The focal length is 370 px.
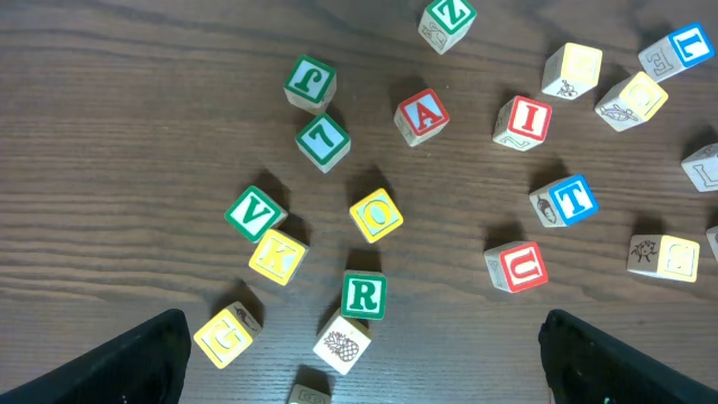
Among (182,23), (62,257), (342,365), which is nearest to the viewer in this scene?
(342,365)

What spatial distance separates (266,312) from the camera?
27.8 centimetres

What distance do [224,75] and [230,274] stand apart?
0.521 ft

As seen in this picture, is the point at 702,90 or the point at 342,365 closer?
the point at 342,365

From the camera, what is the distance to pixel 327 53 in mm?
300

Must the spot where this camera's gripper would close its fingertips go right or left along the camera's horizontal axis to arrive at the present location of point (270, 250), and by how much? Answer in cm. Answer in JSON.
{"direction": "left", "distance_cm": 6.2}

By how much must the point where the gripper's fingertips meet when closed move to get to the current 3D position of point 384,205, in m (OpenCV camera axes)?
(0.017, -0.031, 0.165)

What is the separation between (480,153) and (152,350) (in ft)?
0.886

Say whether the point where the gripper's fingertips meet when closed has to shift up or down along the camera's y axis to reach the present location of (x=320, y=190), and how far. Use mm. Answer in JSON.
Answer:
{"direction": "up", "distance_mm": 43}

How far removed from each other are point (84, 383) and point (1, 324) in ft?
0.989

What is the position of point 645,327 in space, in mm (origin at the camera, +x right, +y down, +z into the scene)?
(229, 101, 291)

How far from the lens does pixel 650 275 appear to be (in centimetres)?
27.9

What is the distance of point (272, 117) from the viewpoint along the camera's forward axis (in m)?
0.293

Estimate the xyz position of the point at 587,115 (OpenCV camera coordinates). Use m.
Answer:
(0.191, -0.074, 0.306)

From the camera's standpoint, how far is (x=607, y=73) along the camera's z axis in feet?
1.019

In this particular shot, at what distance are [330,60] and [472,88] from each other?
12.1 cm

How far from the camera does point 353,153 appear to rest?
29.3cm

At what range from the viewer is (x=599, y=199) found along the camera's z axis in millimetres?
299

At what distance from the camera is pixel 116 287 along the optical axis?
0.899 feet

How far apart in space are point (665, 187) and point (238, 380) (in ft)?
1.244

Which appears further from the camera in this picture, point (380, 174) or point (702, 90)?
point (702, 90)

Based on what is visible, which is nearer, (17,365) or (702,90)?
(17,365)

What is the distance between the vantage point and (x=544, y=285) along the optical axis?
29.0 cm

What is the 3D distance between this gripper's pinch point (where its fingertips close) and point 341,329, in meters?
0.164

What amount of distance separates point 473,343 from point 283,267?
159 millimetres

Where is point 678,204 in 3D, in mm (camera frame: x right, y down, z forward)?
(265, 2, 302)

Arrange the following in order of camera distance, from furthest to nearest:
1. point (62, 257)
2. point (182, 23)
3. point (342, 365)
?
point (182, 23) > point (62, 257) > point (342, 365)
